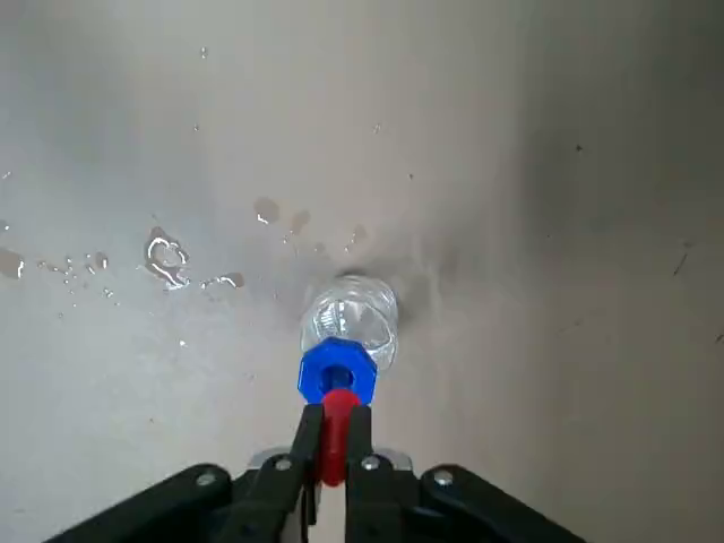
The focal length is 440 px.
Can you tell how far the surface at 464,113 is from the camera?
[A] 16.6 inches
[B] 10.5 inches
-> B
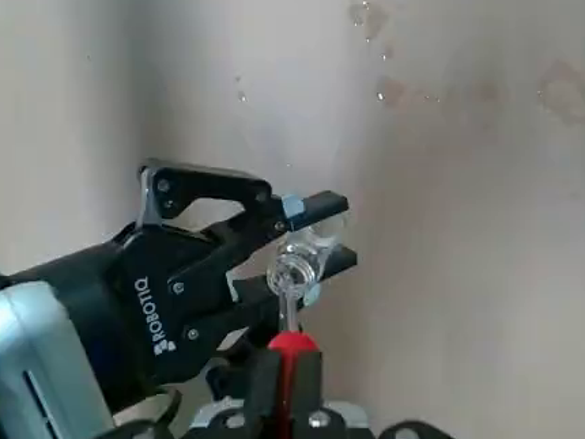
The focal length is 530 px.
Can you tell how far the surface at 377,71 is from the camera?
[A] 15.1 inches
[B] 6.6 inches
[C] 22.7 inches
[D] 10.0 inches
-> A
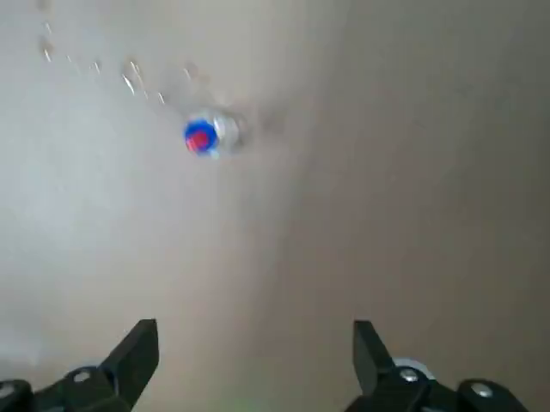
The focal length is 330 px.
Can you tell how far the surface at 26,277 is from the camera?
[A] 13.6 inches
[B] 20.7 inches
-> B
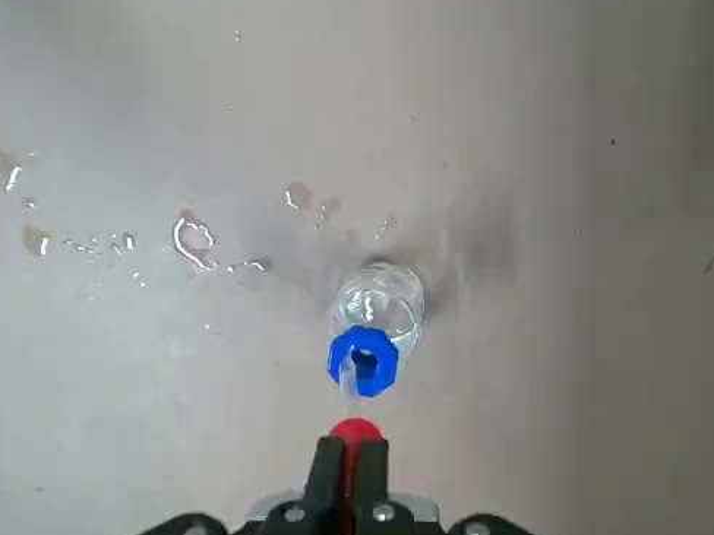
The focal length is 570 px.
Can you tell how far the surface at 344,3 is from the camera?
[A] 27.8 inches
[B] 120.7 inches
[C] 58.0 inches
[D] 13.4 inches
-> D
